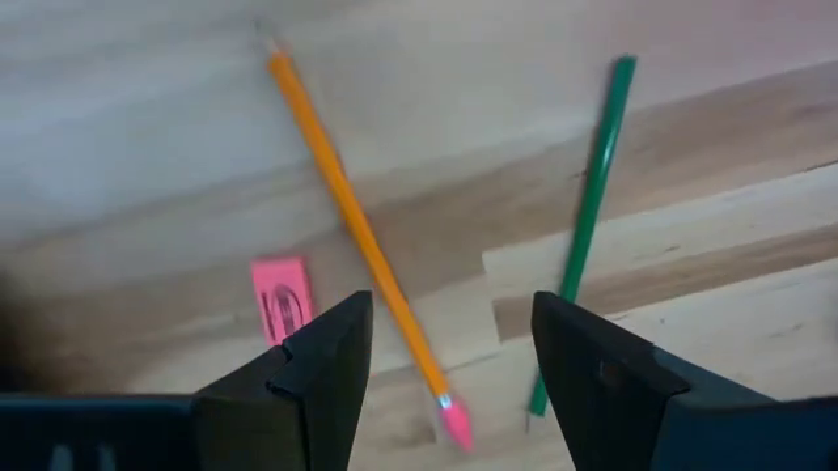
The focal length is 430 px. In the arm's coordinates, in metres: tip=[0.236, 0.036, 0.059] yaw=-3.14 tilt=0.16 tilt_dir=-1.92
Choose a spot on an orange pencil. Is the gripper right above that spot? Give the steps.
Orange pencil: pixel (360, 242)
Spot straight below the gripper: (435, 249)
Gap right in the picture: about -0.032 m
Gap up in the picture: about 0.003 m
Picture right, in the arm's axes = (cos(yaw), sin(yaw)) = (cos(-3.14), sin(-3.14)) = (-1.000, -0.002)
Picture up, in the arm's axes = (-sin(yaw), cos(yaw)) = (0.002, -1.000)
Move = gap right * picture right + gap up * picture up = -0.032 * (-1.000, -0.002) + 0.003 * (0.002, -1.000) = (0.032, -0.003) m
Target = tip + move = (0.236, 0.036) + (0.032, -0.003) = (0.268, 0.033) m
Distance to move = sqrt(0.032^2 + (-0.003)^2) = 0.032 m
Lined up (within 0.02 m)? 0.032 >= 0.02, so no
